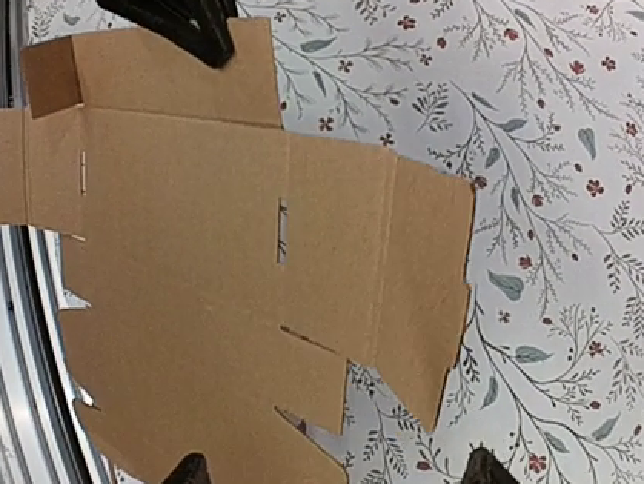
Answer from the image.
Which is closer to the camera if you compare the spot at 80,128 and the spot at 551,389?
The spot at 80,128.
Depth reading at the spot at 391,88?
0.455m.
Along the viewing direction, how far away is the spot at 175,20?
0.217m.
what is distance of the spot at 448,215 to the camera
0.165m.
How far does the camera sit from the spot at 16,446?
0.388m.
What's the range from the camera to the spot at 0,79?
0.479m.
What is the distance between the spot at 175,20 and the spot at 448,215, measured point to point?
0.150m.
